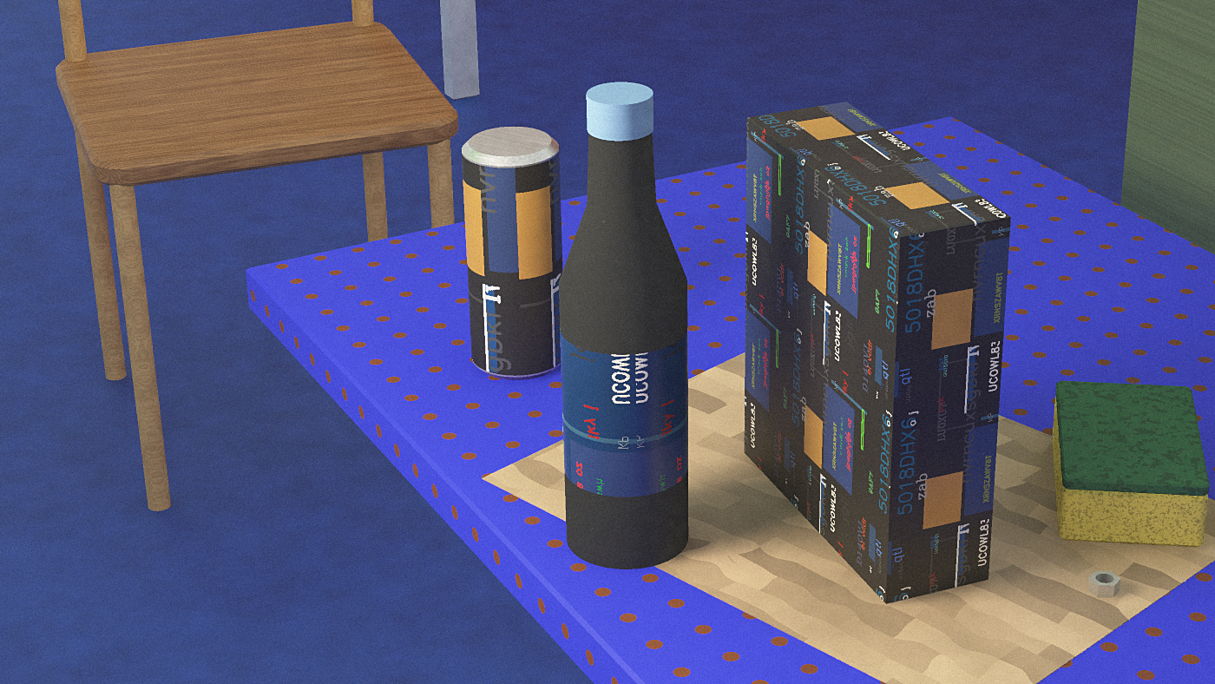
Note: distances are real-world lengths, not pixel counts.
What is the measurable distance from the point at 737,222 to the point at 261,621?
1304 mm

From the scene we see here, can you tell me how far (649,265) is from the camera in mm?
1060

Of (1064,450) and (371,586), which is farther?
(371,586)

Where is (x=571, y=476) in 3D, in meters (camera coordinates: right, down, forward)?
(-0.017, 0.064, 1.115)

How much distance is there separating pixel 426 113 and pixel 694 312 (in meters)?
1.475

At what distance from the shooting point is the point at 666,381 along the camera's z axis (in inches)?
42.65

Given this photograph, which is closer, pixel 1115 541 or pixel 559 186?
pixel 1115 541

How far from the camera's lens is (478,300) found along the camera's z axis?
1.287m

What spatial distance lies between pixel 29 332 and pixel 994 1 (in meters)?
2.156

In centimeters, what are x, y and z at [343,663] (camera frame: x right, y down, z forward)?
(-29.1, 35.4, 256.8)

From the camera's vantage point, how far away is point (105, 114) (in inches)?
111.14

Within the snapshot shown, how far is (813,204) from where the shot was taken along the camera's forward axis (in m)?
1.083

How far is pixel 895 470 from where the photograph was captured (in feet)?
3.467

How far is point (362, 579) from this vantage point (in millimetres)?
2725

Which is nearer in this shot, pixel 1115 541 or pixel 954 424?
pixel 954 424

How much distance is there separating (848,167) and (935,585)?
7.87 inches

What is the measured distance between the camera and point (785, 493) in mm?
1177
